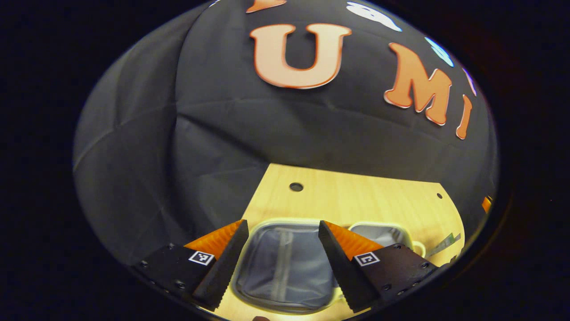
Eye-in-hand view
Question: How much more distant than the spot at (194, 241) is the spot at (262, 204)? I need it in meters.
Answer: Approx. 0.34 metres

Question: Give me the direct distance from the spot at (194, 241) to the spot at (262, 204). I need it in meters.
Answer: Approx. 0.35 metres

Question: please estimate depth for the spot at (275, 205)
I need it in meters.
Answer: Approx. 0.43 metres

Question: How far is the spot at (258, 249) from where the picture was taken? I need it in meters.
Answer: Approx. 0.28 metres

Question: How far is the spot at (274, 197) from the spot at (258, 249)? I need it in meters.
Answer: Approx. 0.21 metres

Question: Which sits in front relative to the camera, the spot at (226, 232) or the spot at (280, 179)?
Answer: The spot at (226, 232)

